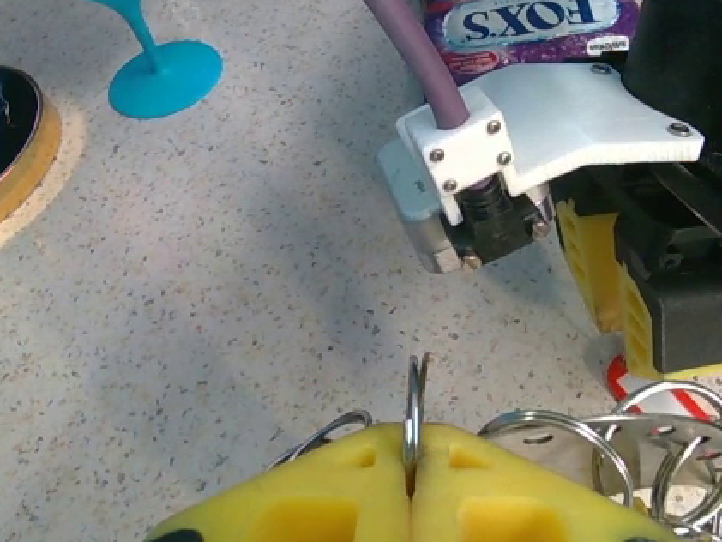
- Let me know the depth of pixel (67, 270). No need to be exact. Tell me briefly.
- 35 centimeters, roughly.
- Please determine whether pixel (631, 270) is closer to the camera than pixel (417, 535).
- nope
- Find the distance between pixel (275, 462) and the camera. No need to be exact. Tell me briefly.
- I'd say 27 centimeters.
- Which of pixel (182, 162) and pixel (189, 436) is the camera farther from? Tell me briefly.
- Farther: pixel (182, 162)
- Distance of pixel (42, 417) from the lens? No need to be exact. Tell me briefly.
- I'd estimate 30 centimeters.
